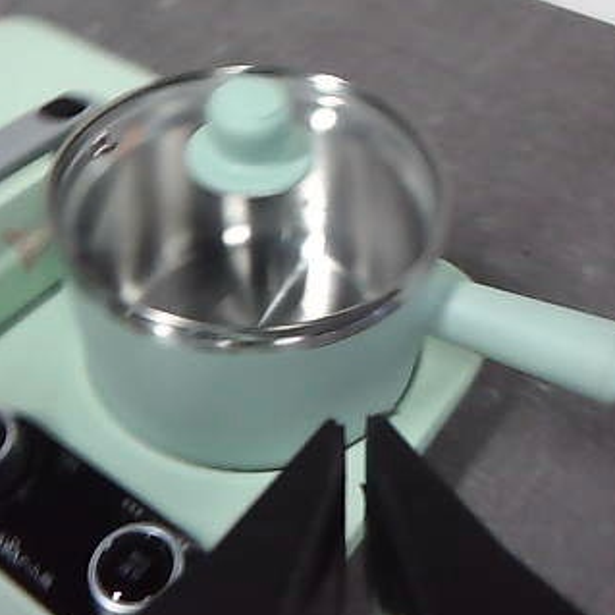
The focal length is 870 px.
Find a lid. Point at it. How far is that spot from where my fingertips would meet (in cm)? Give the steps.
Where the fingertips would meet: at (357, 449), depth: about 12.3 cm
Lid: at (216, 241), depth: about 38.9 cm
Ahead = object depth - fingertip depth = 38.9 - 12.3 = 26.6 cm
Right of the fingertips: about -6.1 cm
Down from the fingertips: about -2.9 cm
Distance = sqrt(ahead^2 + right^2 + down^2) = sqrt(26.6^2 + (-6.1)^2 + (-2.9)^2) = 27.4 cm
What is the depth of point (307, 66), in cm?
67.5
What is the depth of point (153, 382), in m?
0.326
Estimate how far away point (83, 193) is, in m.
0.358
